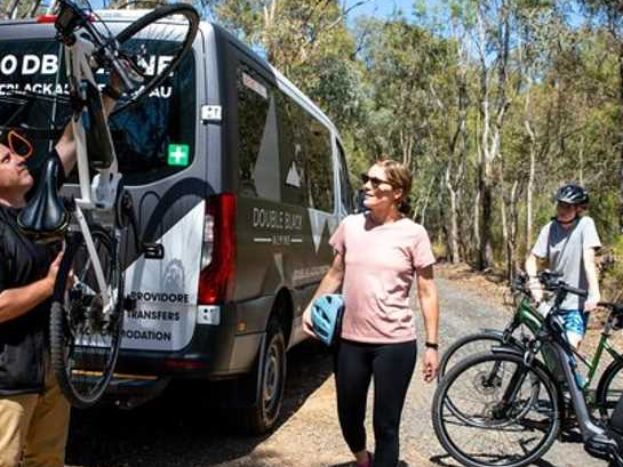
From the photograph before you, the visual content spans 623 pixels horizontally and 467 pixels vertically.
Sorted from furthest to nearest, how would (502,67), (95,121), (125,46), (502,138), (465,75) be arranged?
(502,138) > (465,75) > (502,67) > (125,46) > (95,121)

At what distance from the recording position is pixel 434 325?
3765 mm

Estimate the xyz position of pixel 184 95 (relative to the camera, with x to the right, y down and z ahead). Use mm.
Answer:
(-715, -778, 4171)

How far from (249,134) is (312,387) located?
2.96 meters

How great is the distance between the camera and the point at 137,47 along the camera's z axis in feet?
13.9

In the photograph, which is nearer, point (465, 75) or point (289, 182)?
point (289, 182)

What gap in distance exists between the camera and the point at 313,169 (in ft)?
21.5

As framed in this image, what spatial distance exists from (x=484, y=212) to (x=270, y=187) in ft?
62.4

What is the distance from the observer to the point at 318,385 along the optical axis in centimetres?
682

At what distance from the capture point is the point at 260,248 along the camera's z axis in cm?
466

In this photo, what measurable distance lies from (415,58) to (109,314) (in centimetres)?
2869

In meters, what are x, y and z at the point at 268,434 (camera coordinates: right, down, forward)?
(-0.31, 1.43, 5.18)

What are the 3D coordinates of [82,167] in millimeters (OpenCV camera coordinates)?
(-1080, -312, 3476)

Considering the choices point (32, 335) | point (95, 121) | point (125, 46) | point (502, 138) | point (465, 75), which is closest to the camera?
point (32, 335)

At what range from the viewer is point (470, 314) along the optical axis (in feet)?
42.0

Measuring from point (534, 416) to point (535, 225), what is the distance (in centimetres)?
3445

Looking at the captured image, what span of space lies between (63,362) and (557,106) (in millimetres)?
24829

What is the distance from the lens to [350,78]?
26318 millimetres

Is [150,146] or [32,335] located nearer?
[32,335]

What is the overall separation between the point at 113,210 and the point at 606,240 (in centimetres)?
2685

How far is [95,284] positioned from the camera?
3.57 meters

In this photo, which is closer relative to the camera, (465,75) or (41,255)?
(41,255)

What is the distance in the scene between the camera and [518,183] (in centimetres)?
2956
